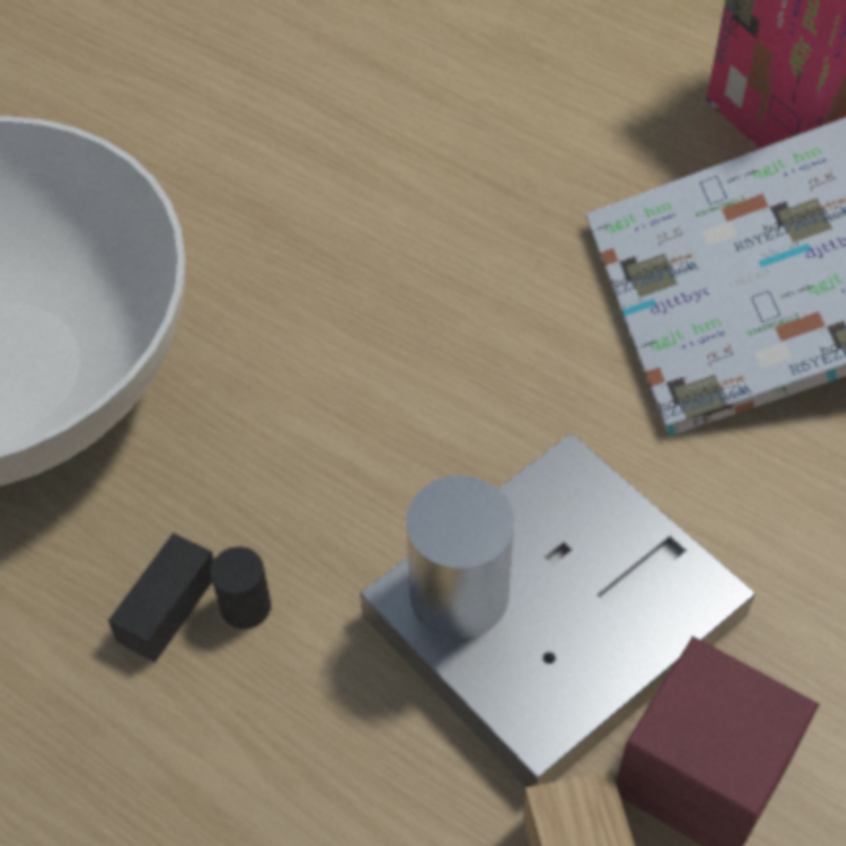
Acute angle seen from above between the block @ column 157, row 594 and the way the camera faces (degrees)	30
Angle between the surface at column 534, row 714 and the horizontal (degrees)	0
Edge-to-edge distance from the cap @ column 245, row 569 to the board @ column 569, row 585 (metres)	0.038
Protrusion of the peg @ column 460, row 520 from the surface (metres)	0.057
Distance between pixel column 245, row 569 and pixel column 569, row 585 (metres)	0.130
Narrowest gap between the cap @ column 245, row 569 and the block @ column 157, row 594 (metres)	0.007
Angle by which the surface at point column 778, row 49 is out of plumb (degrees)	0
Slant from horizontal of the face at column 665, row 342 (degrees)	15
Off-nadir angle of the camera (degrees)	35
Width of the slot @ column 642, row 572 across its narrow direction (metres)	0.010
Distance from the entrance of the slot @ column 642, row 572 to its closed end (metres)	0.006
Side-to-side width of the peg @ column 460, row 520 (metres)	0.040
